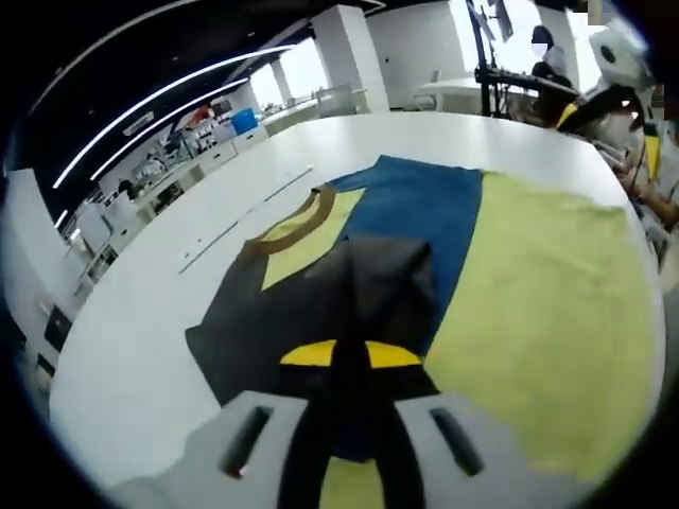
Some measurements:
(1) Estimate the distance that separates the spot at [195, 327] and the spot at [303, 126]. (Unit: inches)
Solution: That's roughly 34.7 inches.
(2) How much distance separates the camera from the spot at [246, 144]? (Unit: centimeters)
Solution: About 196.5 centimeters.
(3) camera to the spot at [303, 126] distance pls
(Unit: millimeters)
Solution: 829 millimeters from the camera.
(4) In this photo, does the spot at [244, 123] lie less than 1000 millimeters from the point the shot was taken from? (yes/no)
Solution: no
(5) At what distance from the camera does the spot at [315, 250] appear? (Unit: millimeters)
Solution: It's 209 millimeters away.
